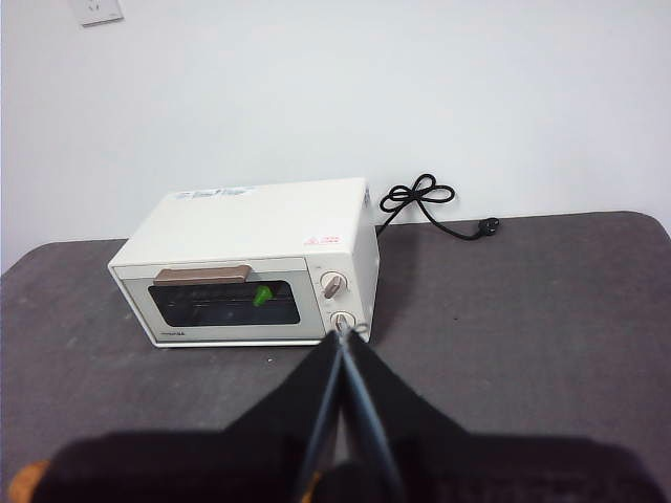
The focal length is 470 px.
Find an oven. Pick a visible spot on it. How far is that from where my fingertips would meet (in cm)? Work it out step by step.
Where the fingertips would meet: at (343, 340), depth ≈ 13.4 cm
Oven: at (246, 263), depth ≈ 64.7 cm
Ahead = object depth - fingertip depth = 64.7 - 13.4 = 51.3 cm
Right of the fingertips ≈ -13.3 cm
Down from the fingertips ≈ -0.7 cm
Distance = √(ahead² + right² + down²) = √(51.3² + (-13.3)² + (-0.7)²) = 53.0 cm
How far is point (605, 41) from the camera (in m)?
0.774
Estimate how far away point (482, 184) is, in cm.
95.3
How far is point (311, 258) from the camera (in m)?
0.628
